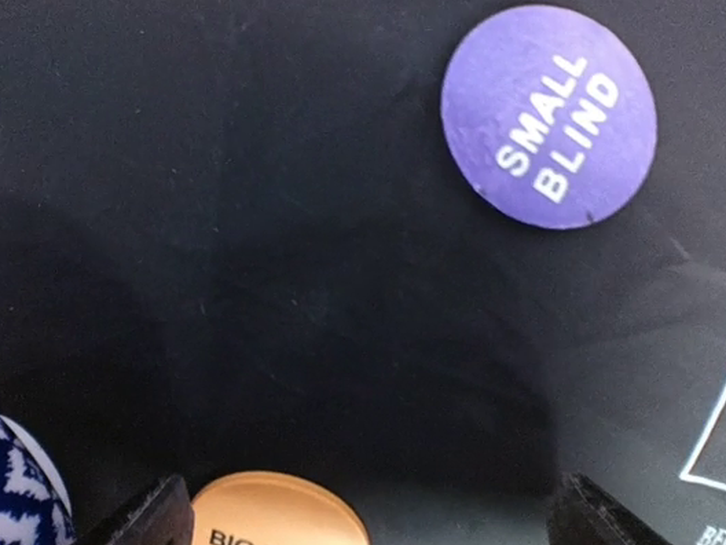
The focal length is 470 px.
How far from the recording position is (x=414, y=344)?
0.097 meters

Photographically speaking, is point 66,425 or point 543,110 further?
point 66,425

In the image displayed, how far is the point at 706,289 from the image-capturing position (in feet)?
0.296

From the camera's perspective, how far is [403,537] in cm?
10.3

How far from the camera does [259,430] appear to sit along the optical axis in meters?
0.102

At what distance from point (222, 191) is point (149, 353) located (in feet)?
0.137

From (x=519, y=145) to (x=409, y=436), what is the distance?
66mm

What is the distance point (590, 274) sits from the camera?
9.2 centimetres

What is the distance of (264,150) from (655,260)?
0.290 ft

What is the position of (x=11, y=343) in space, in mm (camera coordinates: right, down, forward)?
(-99, 20, 106)

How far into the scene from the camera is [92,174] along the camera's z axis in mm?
98

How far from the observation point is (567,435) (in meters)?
0.097

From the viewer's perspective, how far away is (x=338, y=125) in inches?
3.63

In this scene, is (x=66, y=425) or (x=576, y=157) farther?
(x=66, y=425)

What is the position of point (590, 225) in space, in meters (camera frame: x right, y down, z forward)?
(0.048, -0.010, 0.091)

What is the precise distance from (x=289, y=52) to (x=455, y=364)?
7.5 centimetres

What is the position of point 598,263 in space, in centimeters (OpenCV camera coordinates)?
(5.0, -0.2, 9.2)

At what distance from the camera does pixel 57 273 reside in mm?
102

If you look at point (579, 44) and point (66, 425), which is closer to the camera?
point (579, 44)

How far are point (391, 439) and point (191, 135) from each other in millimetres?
80
